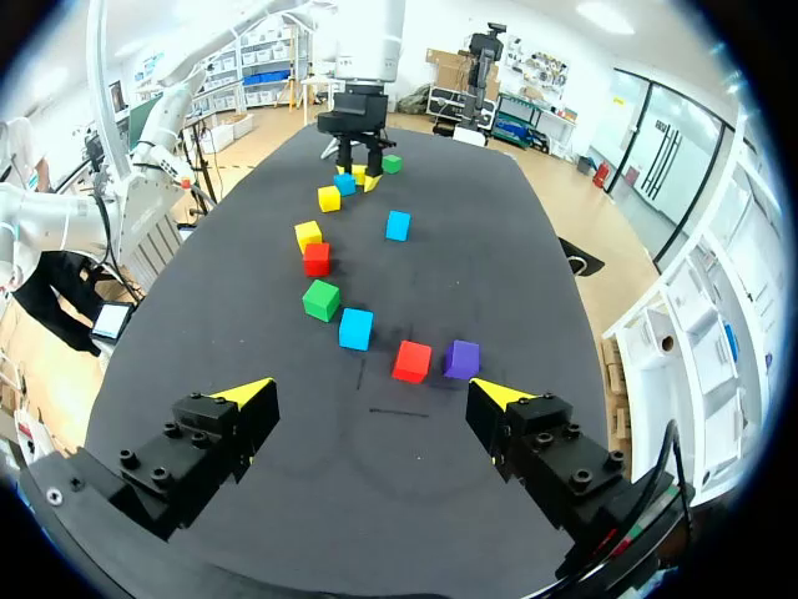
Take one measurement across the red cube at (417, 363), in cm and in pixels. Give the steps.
Real span ≈ 3.1 cm
Edge pixels: (396, 359), (429, 366)
Span in the image = √((429 − 396)² + (366 − 359)²) = 34 px
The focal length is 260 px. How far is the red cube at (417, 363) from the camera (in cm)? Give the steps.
Depth = focal length × real span / span in the image = 260 × 3.1 / 34 = 23.7 cm
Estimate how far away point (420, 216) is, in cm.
42.3
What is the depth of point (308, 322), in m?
0.29
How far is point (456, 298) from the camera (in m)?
0.32
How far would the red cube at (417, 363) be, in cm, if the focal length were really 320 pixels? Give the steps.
Depth = focal length × real span / span in the image = 320 × 3.1 / 34 = 29.2 cm
